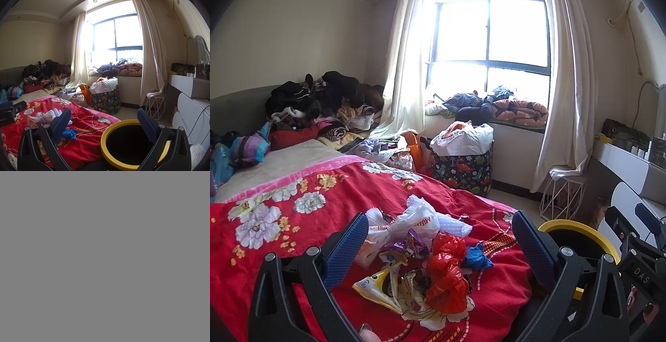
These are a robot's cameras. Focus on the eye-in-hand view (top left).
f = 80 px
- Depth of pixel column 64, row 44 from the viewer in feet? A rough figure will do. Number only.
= 8
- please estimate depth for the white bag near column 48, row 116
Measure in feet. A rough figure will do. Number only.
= 1
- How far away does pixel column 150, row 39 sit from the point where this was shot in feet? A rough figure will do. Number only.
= 3
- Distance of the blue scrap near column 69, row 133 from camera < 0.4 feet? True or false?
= False
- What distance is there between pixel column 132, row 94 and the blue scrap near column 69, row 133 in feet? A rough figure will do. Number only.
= 5
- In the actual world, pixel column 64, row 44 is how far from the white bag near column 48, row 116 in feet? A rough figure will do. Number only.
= 10
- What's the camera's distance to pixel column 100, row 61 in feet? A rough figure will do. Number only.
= 8
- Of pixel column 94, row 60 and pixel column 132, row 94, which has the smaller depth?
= pixel column 132, row 94
